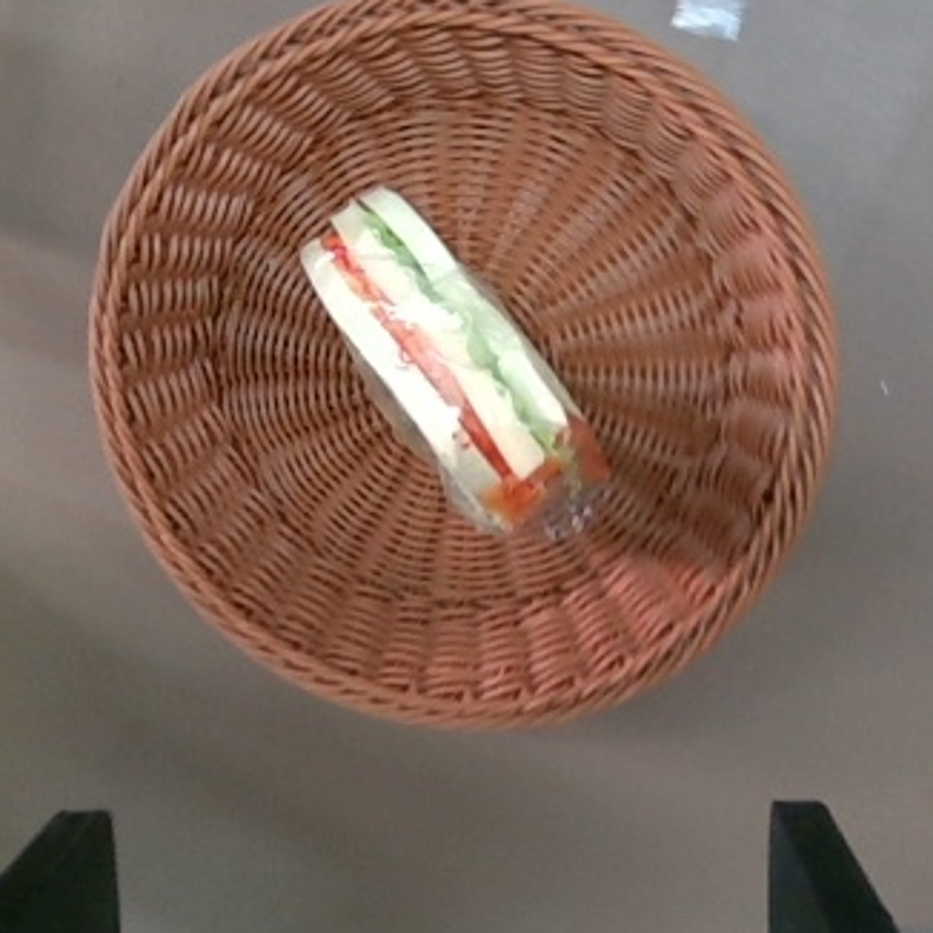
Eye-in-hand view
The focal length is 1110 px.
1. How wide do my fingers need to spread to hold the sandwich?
5.1 centimeters
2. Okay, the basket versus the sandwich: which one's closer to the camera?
The sandwich
